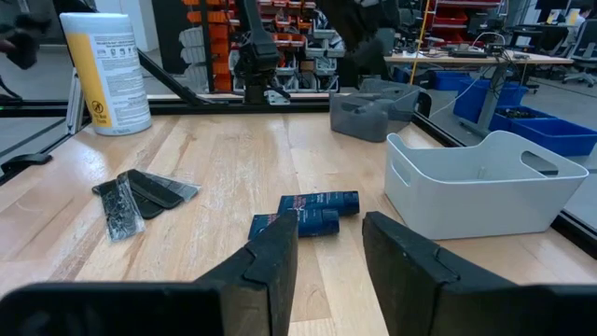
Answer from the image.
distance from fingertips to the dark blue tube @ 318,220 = 0.228m.
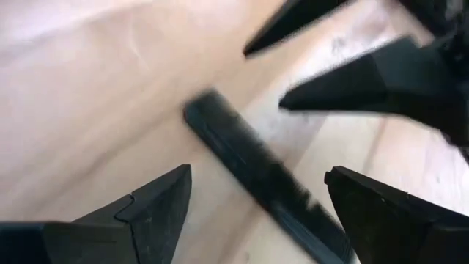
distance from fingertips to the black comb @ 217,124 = 0.034m.
